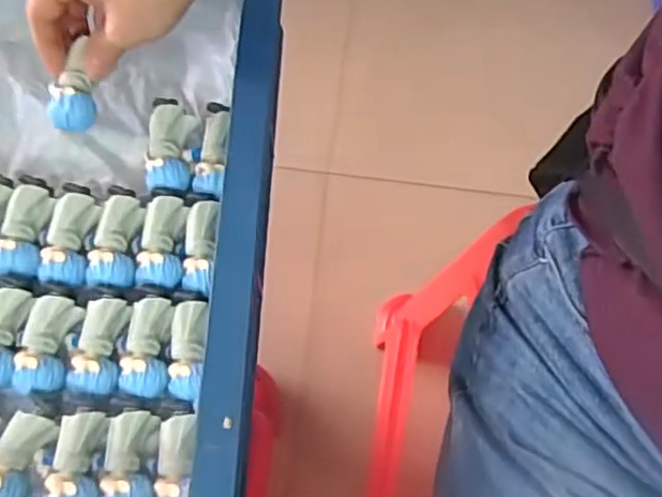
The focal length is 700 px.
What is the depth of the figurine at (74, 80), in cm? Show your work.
Endpoints: (73, 42), (84, 131)
Real size ~ 5.3 cm
Apparent size = sqrt((84 - 73)**2 + (131 - 42)**2) = 90 px
Depth = focal length * real size / apparent size = 700 * 5.3 / 90 = 41.2 cm
